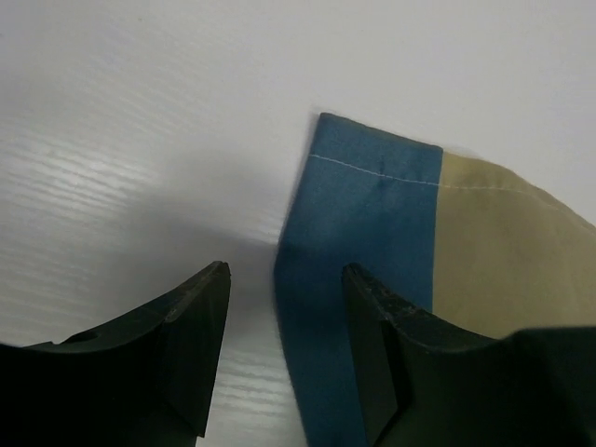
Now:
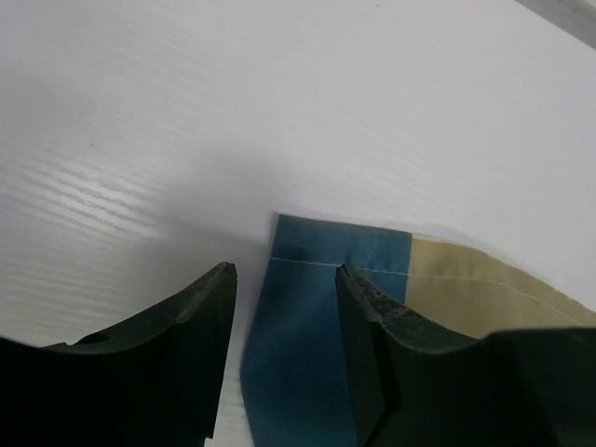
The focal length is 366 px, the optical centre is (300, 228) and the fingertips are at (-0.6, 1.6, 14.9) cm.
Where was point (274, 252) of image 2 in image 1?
[314, 150]
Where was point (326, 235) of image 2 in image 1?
[363, 138]
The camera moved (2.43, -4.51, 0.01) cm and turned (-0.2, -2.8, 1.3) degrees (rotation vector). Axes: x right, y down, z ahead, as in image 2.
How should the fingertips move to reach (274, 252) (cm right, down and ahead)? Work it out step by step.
In image 1: (314, 150)
Lens distortion: small
With the camera's turn undone = (314, 150) rotated by (0.2, 2.8, -1.3) degrees = (330, 148)
Disparity in y = 148 − 252 = -104 px
Pixels from centre = 148 − 228 = -80 px
Depth = (focal length × move down − pixels from centre × move ahead) ÷ disparity = (366 × (-4.51) − (-80) × 0.01) ÷ (-104) = (-1650.66 − (-0.8)) ÷ (-104) = -1649.86 ÷ (-104) = 15.9 cm
Right of the camera = (x − centre x) × depth ÷ focal length = (274 − 300) × 15.9 ÷ 366 = -1.1 cm
Down from the camera = (y − centre y) × depth ÷ focal length = (252 − 228) × 15.9 ÷ 366 = 1.0 cm
From the fingertips = (right, down, depth) − fingertips = (-1.1, 1.0, 15.9) − (-0.6, 1.6, 14.9) = (-0.5, -0.6, 1.0) cm
Between the fingers? maybe
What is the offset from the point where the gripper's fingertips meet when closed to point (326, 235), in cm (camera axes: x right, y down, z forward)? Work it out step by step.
In image 1: (363, 138)
Lens distortion: small
With the camera's turn undone = (363, 138) rotated by (0.2, 2.8, -1.3) degrees = (380, 134)
Disparity in y = 134 − 235 = -101 px
Pixels from centre = 134 − 228 = -94 px
Depth = (focal length × move down − pixels from centre × move ahead) ÷ disparity = (366 × (-4.51) − (-94) × 0.01) ÷ (-101) = (-1650.66 − (-0.94)) ÷ (-101) = -1649.72 ÷ (-101) = 16.3 cm
Right of the camera = (x − centre x) × depth ÷ focal length = (326 − 300) × 16.3 ÷ 366 = 1.2 cm
Down from the camera = (y − centre y) × depth ÷ focal length = (235 − 228) × 16.3 ÷ 366 = 0.3 cm
From the fingertips = (right, down, depth) − fingertips = (1.2, 0.3, 16.3) − (-0.6, 1.6, 14.9) = (1.8, -1.3, 1.4) cm
Between the fingers? no
